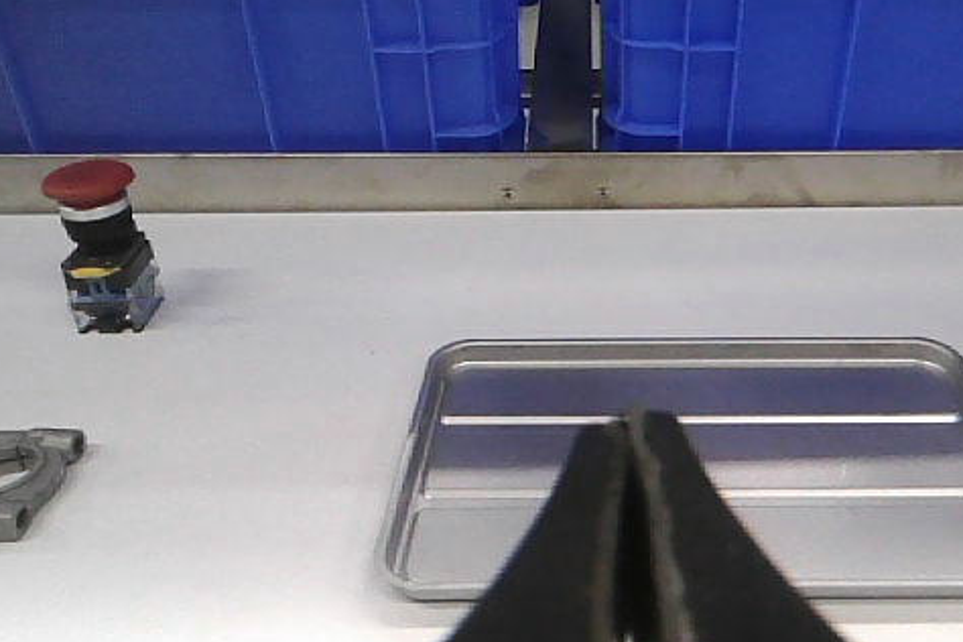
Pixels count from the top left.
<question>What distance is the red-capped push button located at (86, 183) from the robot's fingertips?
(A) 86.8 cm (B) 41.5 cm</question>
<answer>(B) 41.5 cm</answer>
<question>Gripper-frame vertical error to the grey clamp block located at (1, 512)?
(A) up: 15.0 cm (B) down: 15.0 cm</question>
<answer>(B) down: 15.0 cm</answer>
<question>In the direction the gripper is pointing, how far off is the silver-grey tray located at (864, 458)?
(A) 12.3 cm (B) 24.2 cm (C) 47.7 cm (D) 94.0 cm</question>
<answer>(B) 24.2 cm</answer>
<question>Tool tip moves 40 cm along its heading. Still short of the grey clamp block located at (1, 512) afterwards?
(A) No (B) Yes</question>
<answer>(A) No</answer>
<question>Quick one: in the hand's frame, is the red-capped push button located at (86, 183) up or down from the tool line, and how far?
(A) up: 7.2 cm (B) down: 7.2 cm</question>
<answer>(B) down: 7.2 cm</answer>
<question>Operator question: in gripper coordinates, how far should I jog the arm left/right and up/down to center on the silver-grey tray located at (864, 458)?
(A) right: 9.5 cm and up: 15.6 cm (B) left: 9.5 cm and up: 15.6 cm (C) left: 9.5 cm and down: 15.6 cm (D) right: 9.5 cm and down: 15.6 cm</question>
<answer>(D) right: 9.5 cm and down: 15.6 cm</answer>
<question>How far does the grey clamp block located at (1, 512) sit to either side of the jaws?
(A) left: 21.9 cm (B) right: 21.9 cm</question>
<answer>(A) left: 21.9 cm</answer>
